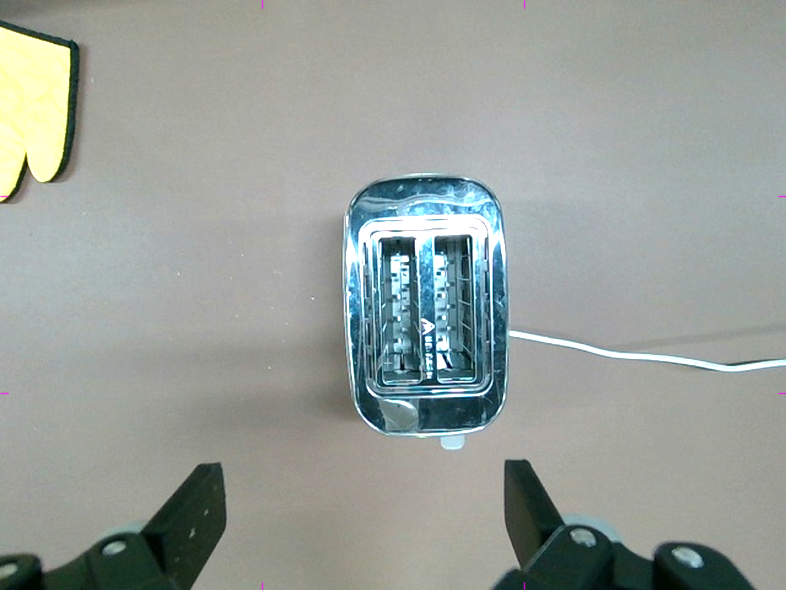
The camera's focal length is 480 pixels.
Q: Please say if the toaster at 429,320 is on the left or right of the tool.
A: right
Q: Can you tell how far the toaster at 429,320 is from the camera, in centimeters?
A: 45.0
